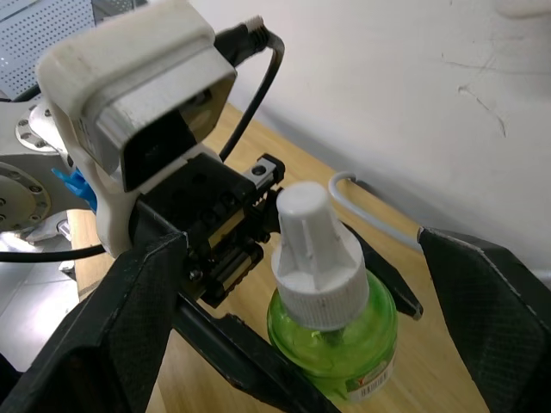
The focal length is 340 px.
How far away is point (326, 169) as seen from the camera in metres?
0.39

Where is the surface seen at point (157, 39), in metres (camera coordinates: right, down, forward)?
(-0.031, -0.044, 0.085)

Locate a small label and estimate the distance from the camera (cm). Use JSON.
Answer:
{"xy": [371, 385], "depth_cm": 11.1}

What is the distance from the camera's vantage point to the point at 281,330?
0.12 meters

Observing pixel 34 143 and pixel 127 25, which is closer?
pixel 127 25

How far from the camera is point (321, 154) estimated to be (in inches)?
17.72

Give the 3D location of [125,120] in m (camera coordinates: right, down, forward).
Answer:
(-0.037, -0.022, 0.082)

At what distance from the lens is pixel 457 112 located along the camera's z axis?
0.910 feet

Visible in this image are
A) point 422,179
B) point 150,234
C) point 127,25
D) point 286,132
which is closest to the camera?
point 127,25

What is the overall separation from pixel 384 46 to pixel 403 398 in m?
0.28

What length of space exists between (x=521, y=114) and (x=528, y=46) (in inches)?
1.87

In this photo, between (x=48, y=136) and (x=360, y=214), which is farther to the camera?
(x=360, y=214)

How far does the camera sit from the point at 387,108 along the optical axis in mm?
356

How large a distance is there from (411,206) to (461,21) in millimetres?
186

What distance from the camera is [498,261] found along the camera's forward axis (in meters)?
0.07

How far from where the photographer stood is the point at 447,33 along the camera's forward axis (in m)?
0.24

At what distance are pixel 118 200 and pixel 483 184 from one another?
30.2 centimetres

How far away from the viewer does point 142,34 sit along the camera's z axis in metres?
0.09
